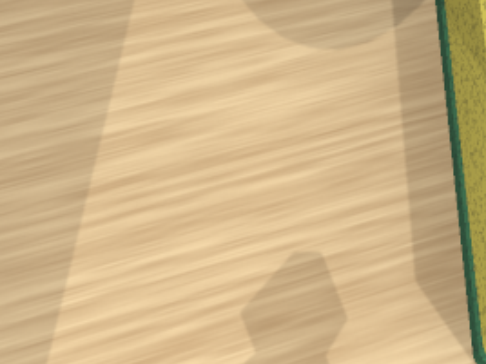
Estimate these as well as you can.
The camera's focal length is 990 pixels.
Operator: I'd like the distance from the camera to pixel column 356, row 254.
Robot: 20.5 centimetres
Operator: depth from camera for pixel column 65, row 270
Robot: 19.9 centimetres
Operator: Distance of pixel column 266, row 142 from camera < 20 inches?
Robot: Yes
